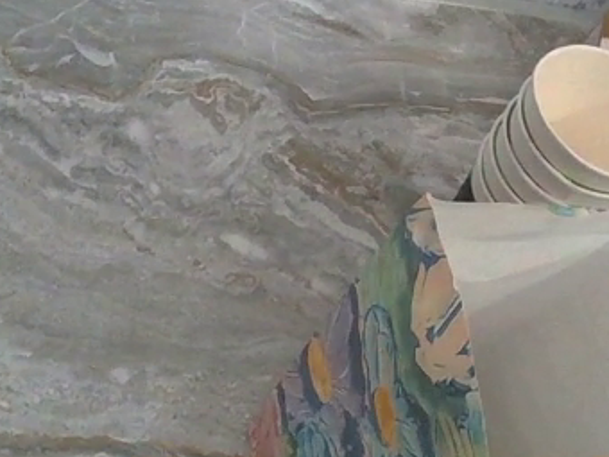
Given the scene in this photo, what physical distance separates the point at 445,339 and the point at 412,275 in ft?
0.074

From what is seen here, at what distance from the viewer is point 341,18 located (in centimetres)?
59.5

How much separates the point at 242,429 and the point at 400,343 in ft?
0.791

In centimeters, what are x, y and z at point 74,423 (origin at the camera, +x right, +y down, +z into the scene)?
(-12.6, 10.8, 39.8)

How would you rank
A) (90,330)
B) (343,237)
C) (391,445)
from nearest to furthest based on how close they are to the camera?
1. (391,445)
2. (90,330)
3. (343,237)

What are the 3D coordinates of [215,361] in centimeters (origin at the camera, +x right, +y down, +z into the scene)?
(-5.3, 8.0, 43.2)

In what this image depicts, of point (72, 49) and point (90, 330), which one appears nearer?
point (90, 330)

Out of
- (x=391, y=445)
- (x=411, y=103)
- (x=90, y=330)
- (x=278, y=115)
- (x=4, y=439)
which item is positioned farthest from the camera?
(x=411, y=103)

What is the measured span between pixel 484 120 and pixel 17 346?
1.272ft

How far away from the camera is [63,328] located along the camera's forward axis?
42.2 cm

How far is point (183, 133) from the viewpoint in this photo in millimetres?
504

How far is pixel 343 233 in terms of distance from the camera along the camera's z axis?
495 mm

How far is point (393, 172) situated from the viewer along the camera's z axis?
530 mm

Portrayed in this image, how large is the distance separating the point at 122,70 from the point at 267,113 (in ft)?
0.351

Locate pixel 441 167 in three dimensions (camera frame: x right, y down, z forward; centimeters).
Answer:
(10.8, -4.8, 54.4)

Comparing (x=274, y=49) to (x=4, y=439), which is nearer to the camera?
(x=4, y=439)

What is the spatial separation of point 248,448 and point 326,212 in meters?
0.172

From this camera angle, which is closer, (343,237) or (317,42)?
(343,237)

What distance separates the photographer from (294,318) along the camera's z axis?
0.456m

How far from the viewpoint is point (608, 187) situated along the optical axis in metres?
0.347

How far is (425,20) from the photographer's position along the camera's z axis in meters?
0.619

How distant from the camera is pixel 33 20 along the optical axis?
0.522 metres

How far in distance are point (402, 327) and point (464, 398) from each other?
0.111 ft
